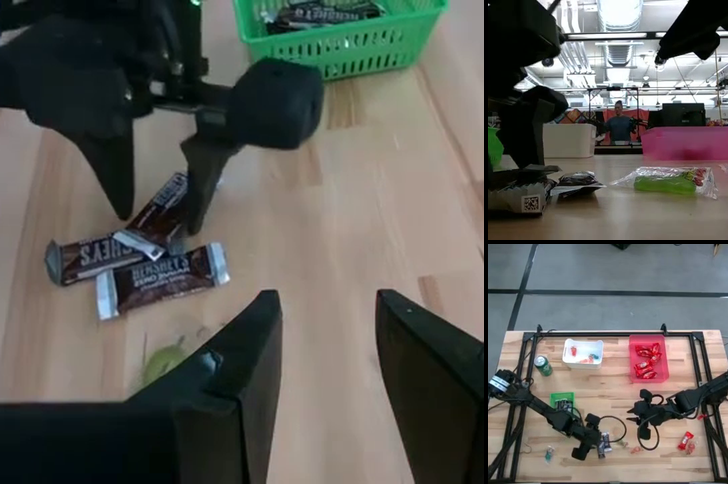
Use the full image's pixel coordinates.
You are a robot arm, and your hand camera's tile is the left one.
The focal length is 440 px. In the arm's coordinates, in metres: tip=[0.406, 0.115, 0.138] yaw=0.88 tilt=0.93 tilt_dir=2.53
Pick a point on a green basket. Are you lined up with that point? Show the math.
Green basket: pixel (339, 48)
Spot straight below the gripper: (344, 418)
Offset right in the image ~ 0.010 m
Offset up in the image ~ 0.248 m
Image right, in the arm's axes = (cos(yaw), sin(yaw)) = (cos(0.88), sin(0.88)) = (0.637, 0.771)
Image up, in the arm's axes = (-sin(yaw), cos(yaw)) = (-0.771, 0.637)
Move = offset right * image right + offset up * image up = 0.010 * (0.637, 0.771) + 0.248 * (-0.771, 0.637) = (-0.185, 0.166) m
New position = tip + move = (0.406, 0.115) + (-0.185, 0.166) = (0.221, 0.281) m
Distance to move = sqrt((-0.185)**2 + 0.166**2) = 0.249 m
Lined up (within 0.02 m)? 0.249 >= 0.02, so no
